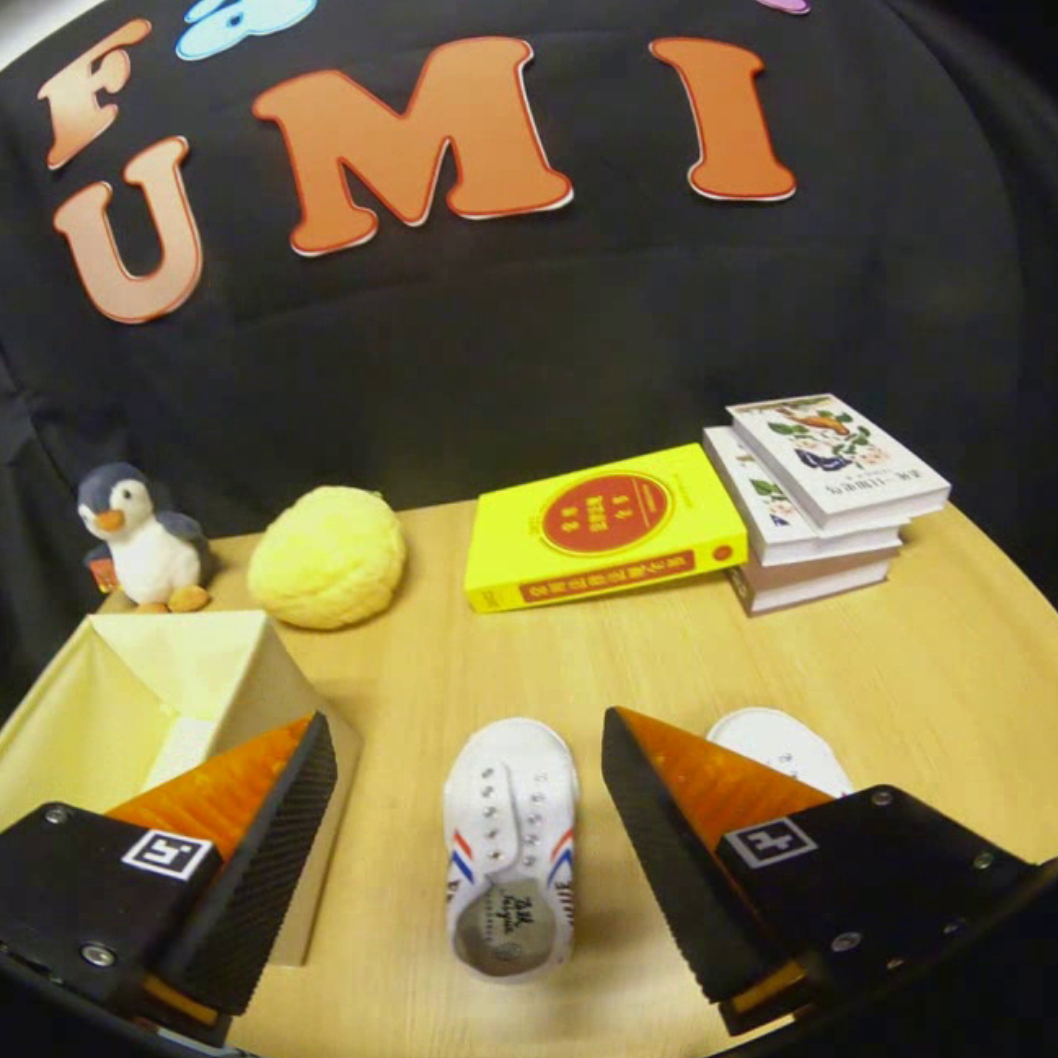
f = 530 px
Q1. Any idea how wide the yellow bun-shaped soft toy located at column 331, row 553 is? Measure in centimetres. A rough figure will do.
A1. Best guess: 13 centimeters.

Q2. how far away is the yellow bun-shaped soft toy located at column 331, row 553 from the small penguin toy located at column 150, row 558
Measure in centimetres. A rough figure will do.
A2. My estimate is 22 centimeters.

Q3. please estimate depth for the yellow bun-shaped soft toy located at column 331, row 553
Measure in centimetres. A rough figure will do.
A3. The yellow bun-shaped soft toy located at column 331, row 553 sits about 46 centimeters away.

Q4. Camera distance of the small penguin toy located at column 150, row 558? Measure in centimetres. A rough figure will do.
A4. It's roughly 51 centimeters from the lens.

